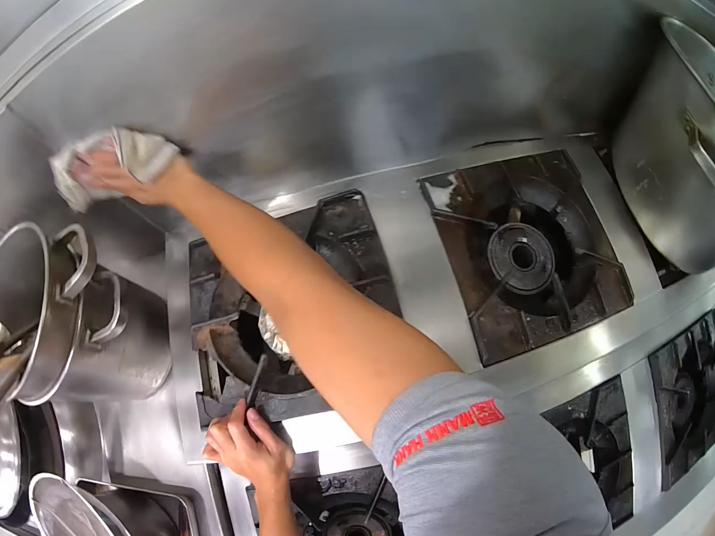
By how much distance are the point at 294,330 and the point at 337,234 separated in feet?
0.875

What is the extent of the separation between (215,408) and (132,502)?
1.060 feet

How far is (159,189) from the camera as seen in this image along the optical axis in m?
0.374

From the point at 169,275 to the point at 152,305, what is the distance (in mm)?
62

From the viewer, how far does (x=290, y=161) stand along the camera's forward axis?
0.548 m

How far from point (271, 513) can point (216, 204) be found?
1.278 ft

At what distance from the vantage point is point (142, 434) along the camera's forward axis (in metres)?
0.488

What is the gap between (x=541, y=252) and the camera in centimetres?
53.7

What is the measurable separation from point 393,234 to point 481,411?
361mm

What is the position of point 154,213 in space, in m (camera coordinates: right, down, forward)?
(-0.367, -0.105, 0.542)

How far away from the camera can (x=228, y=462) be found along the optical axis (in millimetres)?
367

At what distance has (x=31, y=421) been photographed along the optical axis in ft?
1.305

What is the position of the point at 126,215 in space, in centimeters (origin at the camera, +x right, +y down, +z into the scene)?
(-43.9, -10.8, 54.4)

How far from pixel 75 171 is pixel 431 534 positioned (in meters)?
0.525

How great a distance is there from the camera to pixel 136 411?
51.1cm

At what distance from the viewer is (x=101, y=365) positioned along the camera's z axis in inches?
14.38

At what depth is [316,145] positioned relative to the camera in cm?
55.2

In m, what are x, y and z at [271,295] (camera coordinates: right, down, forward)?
(-0.073, 0.024, 0.287)
